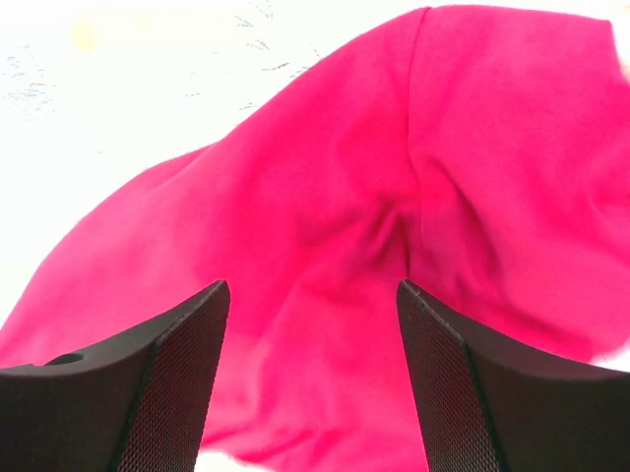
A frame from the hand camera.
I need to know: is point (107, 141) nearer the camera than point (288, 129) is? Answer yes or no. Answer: No
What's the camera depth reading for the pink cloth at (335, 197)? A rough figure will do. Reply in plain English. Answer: Estimated at 7 in.
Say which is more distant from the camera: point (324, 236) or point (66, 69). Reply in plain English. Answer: That's point (66, 69).
